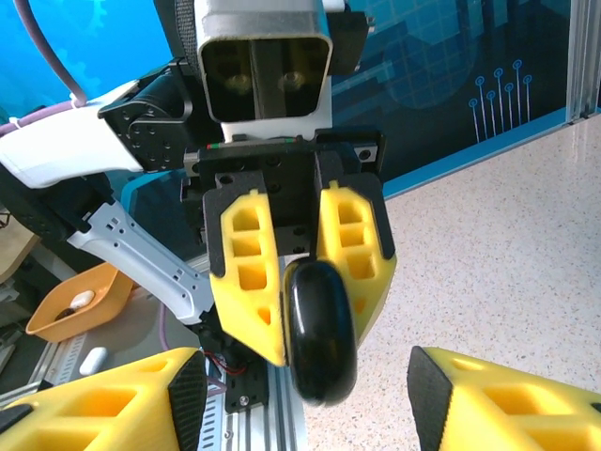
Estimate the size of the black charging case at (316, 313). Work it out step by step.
Real size ≈ 4.7 cm
Endpoints: (310, 257), (328, 405)
Size in the image = √((328 - 310)² + (405 - 257)²) = 149 px
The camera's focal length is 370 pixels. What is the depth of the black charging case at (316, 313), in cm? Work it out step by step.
Depth = focal length × real size / size in the image = 370 × 4.7 / 149 = 11.7 cm
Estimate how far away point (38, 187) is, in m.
0.38
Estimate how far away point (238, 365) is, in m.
0.59
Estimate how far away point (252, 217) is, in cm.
14.8
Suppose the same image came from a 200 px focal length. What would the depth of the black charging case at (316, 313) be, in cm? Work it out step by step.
Depth = focal length × real size / size in the image = 200 × 4.7 / 149 = 6.3 cm
